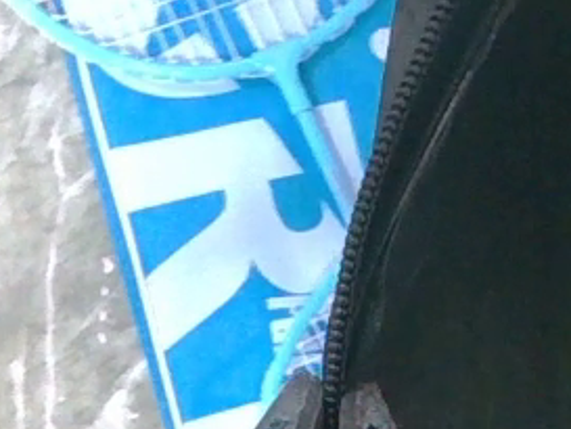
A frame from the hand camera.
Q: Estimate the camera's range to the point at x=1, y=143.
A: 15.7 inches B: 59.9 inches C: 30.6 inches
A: A
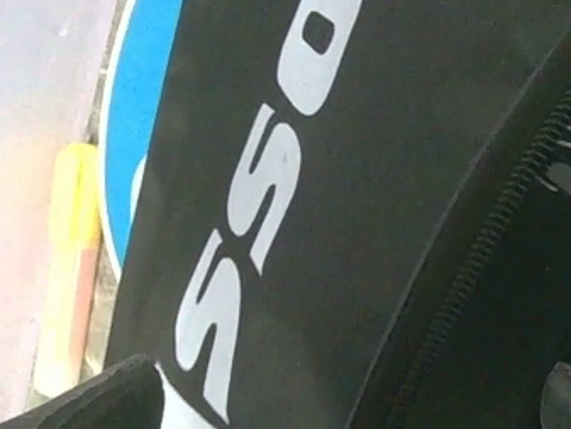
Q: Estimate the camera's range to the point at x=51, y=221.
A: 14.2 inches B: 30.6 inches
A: A
